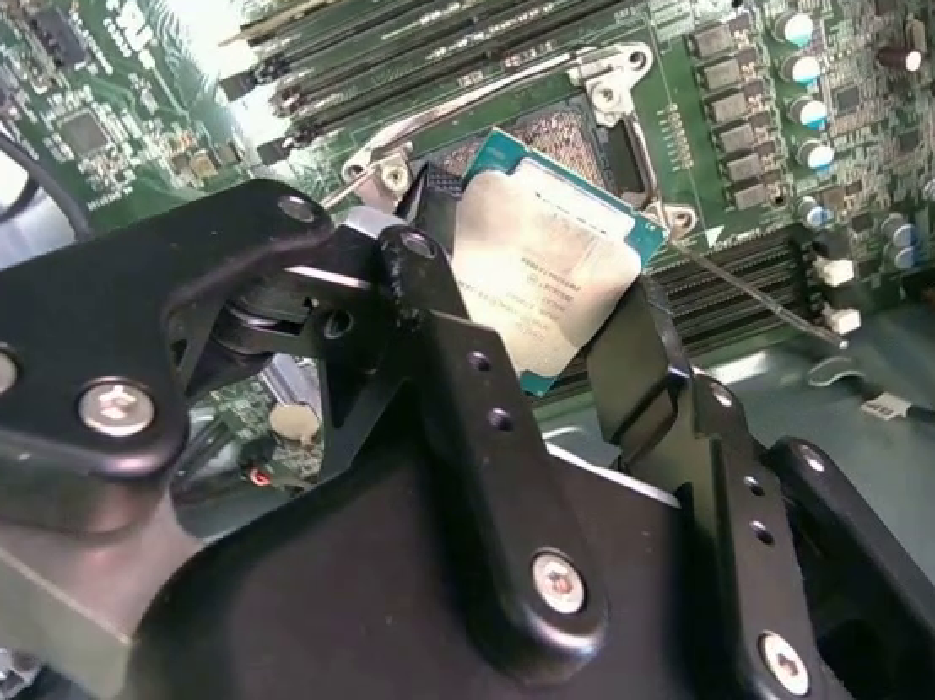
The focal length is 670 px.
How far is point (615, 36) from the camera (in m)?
0.198
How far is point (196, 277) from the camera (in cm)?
8.3
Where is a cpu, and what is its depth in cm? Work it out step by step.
Location: (549, 270)
Edge pixels: (457, 200), (607, 318)
Size in pixels = √((607 - 457)² + (318 - 200)²) = 191 px
True size ≈ 4.4 cm
Depth = focal length × true size / size in pixels = 670 × 4.4 / 191 = 15.4 cm
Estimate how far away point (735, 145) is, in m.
0.207
